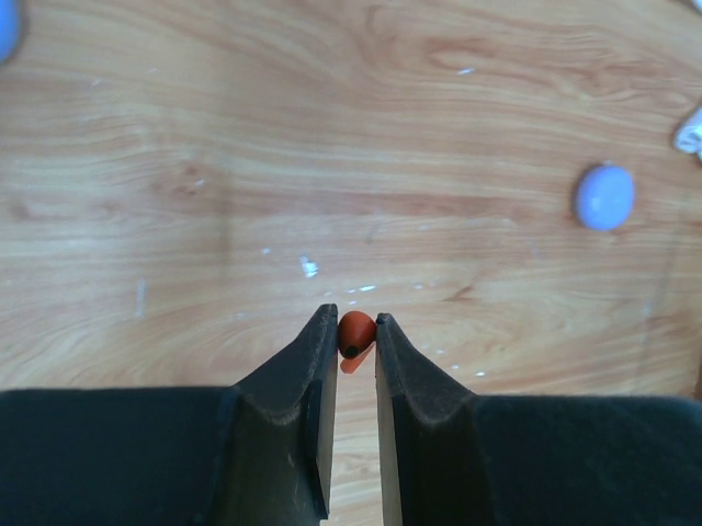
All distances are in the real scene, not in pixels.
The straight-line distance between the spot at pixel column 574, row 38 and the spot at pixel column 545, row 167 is 90 millimetres.
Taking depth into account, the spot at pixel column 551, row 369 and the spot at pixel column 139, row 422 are 385 millimetres apart.
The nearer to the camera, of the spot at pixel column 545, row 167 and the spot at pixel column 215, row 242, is the spot at pixel column 215, row 242.
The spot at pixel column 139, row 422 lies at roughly 32 millimetres from the camera.
